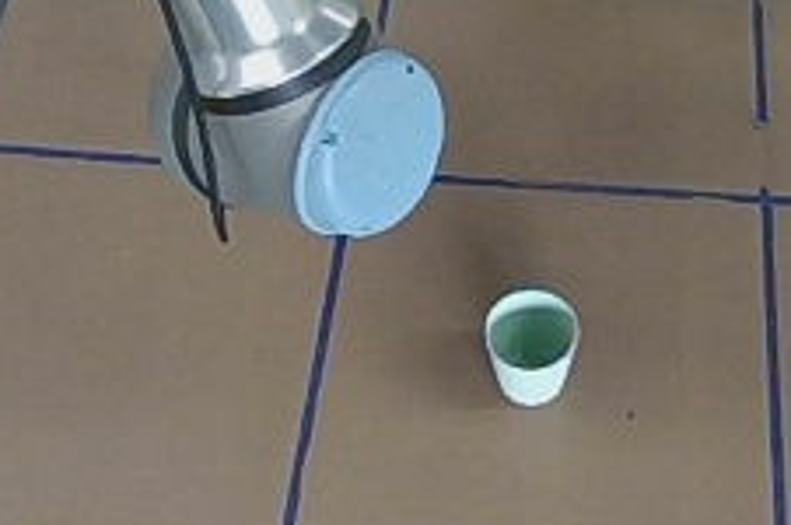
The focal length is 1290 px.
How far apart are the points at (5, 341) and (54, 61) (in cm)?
33.5
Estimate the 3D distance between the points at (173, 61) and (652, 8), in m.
0.640
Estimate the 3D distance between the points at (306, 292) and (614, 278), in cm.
28.2
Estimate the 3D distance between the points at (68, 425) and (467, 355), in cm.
34.5
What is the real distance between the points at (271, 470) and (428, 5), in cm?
54.7
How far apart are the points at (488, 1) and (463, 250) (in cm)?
32.1
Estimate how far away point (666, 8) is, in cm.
138.2
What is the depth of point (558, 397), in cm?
111.5
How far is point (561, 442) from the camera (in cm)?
109.3
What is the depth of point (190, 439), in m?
1.093
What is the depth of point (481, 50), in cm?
134.7
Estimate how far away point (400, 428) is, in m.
1.100
